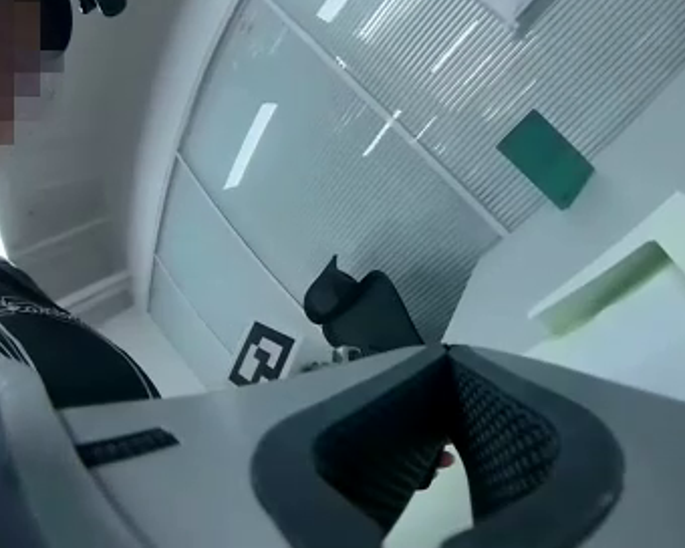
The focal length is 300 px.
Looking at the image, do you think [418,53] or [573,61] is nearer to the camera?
[573,61]

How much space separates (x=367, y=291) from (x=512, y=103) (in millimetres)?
856

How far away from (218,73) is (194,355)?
255.9 cm

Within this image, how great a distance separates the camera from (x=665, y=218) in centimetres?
18.9

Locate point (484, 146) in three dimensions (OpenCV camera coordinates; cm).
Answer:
(47.0, -43.4, 89.9)

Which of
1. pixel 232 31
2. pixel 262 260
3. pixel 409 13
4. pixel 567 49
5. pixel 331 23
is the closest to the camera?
pixel 567 49

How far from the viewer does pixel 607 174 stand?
516 millimetres

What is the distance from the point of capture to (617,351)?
0.229 m

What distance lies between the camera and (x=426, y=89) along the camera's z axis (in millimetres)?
923

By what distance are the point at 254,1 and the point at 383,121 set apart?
3.104 ft

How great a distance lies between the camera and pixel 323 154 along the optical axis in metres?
1.287

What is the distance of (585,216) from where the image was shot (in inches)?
19.60

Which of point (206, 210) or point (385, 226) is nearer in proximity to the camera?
point (385, 226)

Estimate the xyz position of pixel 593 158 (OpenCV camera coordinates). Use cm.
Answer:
(78.3, -34.6, 69.5)

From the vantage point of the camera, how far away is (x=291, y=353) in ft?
0.793

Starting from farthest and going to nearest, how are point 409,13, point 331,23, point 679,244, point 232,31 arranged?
1. point 232,31
2. point 331,23
3. point 409,13
4. point 679,244

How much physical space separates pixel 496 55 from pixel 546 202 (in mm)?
542

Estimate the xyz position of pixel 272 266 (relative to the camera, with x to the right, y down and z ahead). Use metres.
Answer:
(-0.384, -0.034, 1.790)

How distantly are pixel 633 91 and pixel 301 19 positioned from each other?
1.350 meters

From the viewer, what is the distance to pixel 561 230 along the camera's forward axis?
22.48 inches

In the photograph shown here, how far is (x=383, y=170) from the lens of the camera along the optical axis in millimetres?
1160

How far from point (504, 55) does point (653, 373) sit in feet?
3.293

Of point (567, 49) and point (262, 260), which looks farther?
point (262, 260)
